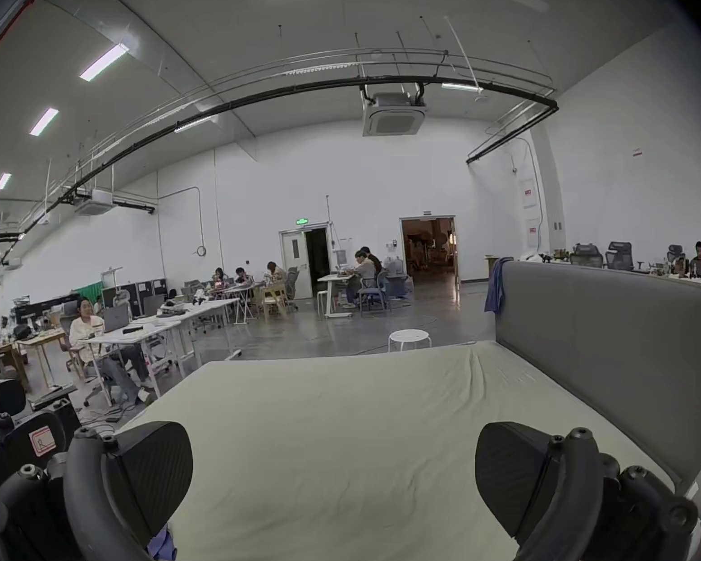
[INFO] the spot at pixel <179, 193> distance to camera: 7.18m
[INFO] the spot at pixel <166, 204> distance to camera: 7.21m
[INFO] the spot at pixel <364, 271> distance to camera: 5.16m
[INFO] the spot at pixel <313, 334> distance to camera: 3.90m
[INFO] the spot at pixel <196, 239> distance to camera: 7.31m
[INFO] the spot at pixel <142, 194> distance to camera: 7.17m
